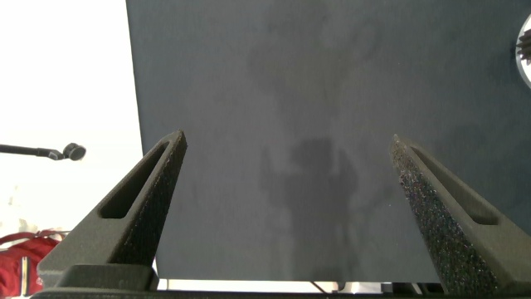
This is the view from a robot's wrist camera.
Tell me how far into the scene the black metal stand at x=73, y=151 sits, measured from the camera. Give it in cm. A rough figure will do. 124
